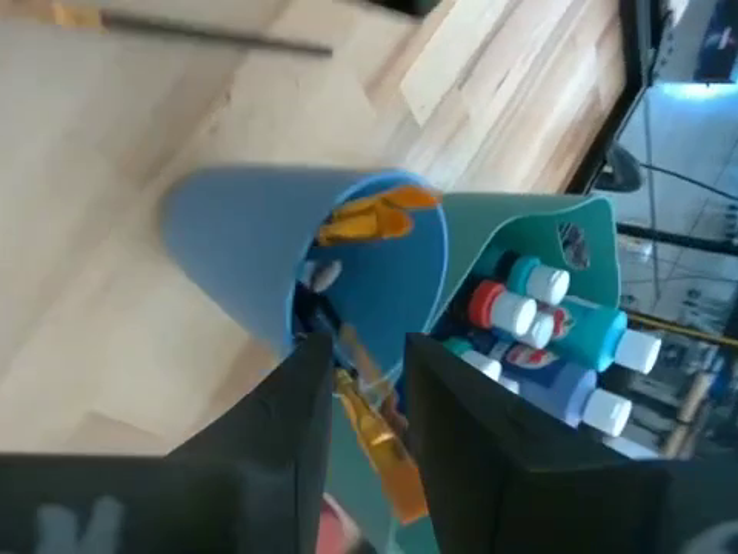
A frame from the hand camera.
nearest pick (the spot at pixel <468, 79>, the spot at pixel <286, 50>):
the spot at pixel <286, 50>
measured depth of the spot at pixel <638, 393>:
2837 mm
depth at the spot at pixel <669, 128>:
3500 mm
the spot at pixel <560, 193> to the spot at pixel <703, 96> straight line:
3991 mm
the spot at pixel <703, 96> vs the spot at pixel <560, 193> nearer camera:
the spot at pixel <560, 193>
